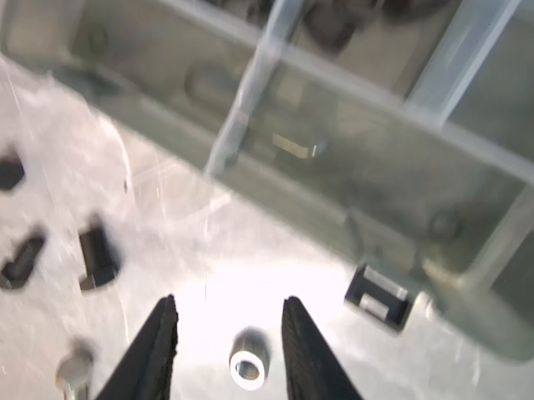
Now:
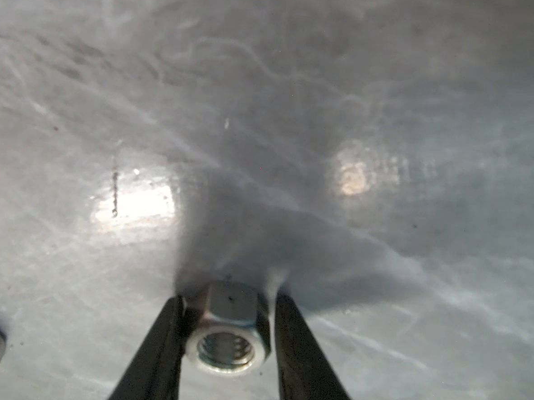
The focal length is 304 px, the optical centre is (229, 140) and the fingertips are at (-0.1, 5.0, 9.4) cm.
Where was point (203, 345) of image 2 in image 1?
[239, 367]
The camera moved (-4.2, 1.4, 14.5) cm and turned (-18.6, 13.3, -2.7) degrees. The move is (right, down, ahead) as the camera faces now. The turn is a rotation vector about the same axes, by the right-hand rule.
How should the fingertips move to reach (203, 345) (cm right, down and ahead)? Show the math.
Match in image 1: (239, 367)
Lens distortion: small, but non-square pixels can throw off triangulation
Depth: about 9.0 cm
Right of the camera: about -0.8 cm
Down from the camera: about 5.7 cm
Offset = (right, down, depth) - fingertips = (-0.8, 5.7, 9.0) - (-0.1, 5.0, 9.4) = (-0.7, 0.7, -0.4) cm
Is that point where the fingertips would close? yes
